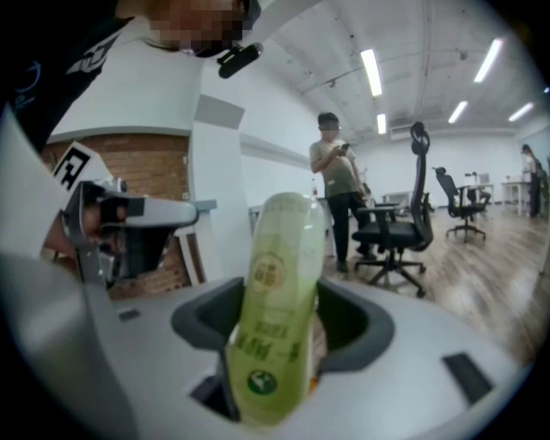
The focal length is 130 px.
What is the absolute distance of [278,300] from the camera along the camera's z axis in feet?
0.287

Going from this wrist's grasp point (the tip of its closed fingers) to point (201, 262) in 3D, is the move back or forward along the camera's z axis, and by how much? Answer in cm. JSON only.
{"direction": "forward", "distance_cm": 19.9}

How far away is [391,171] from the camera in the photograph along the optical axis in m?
3.808

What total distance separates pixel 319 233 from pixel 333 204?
1.225m

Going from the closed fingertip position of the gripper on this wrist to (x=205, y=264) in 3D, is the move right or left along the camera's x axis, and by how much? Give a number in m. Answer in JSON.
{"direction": "left", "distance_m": 0.179}

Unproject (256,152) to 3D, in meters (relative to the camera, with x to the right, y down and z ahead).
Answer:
(-0.246, -0.735, 1.455)

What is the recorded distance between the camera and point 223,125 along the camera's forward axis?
0.930 m

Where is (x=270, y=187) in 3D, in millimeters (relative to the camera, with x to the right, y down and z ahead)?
(-84, -326, 1585)

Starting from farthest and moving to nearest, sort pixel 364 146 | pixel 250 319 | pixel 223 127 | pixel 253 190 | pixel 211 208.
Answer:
pixel 364 146 → pixel 253 190 → pixel 223 127 → pixel 211 208 → pixel 250 319

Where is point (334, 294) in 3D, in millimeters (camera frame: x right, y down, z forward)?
(40, 56, 77)

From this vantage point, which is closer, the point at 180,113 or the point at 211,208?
the point at 211,208

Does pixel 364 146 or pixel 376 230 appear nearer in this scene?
pixel 376 230

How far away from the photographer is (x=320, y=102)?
100.55 inches

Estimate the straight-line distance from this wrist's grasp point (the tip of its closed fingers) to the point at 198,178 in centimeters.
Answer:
93.1

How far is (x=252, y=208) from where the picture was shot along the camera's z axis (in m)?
1.285

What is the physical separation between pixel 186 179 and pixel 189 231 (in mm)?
849

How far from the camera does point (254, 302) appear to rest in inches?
3.59

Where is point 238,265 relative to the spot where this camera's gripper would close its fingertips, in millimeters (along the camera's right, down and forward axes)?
(-310, 375, 893)

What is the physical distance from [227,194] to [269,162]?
87.0 cm

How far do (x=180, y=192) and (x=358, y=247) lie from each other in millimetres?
1879

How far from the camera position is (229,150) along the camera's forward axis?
0.985 m

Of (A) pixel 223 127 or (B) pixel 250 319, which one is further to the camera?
(A) pixel 223 127

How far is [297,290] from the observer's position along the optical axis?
0.298 feet

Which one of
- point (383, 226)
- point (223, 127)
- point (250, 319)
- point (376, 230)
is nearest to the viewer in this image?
point (250, 319)

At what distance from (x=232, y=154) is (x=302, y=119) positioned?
1.898 m

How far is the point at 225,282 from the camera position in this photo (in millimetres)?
89

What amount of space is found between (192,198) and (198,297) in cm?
99.0
